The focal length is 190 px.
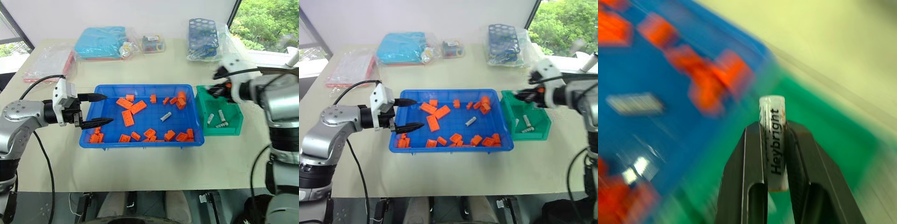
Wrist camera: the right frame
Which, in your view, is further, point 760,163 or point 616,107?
point 616,107

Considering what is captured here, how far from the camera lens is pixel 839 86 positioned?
0.696 ft

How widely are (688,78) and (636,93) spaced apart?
0.191 ft

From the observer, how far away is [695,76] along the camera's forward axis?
0.663 feet

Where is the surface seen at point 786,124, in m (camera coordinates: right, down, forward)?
(0.020, 0.006, 0.090)

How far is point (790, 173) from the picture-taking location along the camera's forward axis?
7.6 centimetres

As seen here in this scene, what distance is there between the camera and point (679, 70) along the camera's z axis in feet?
0.679

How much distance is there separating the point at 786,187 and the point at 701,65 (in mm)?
163

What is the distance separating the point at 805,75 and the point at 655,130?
175 mm

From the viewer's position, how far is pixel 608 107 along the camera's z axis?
19.6 cm

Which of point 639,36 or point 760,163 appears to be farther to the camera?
point 639,36

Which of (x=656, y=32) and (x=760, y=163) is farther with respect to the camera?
(x=656, y=32)

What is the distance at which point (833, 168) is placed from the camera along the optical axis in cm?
6.3

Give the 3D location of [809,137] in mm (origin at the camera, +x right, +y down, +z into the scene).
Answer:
(26, 10, 73)

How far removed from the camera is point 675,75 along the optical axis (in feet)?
0.675

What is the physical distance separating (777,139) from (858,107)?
0.526ft

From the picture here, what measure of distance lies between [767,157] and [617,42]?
0.769 feet

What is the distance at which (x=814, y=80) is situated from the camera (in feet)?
0.690

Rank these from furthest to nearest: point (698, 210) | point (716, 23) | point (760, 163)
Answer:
1. point (716, 23)
2. point (698, 210)
3. point (760, 163)

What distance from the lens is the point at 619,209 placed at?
16.2cm

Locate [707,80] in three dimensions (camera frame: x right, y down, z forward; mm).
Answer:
(-40, -34, 199)

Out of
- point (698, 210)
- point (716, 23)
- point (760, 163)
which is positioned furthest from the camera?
point (716, 23)

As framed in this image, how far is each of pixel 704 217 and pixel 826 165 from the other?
0.439ft
